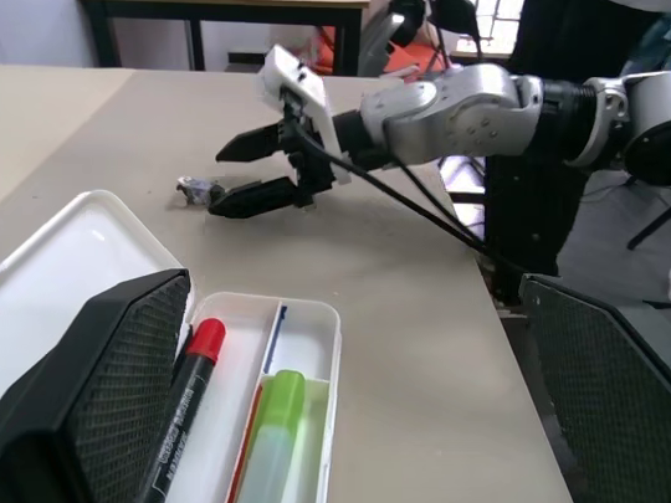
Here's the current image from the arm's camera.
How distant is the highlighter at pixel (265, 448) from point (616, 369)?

The distance is about 180mm.

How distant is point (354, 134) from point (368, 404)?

The distance is about 201mm.

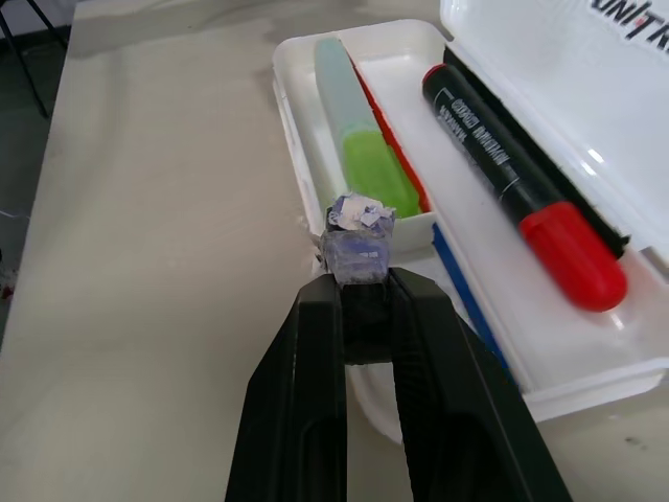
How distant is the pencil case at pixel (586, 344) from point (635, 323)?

The distance is about 18mm.

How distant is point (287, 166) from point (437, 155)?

The distance is about 69mm.

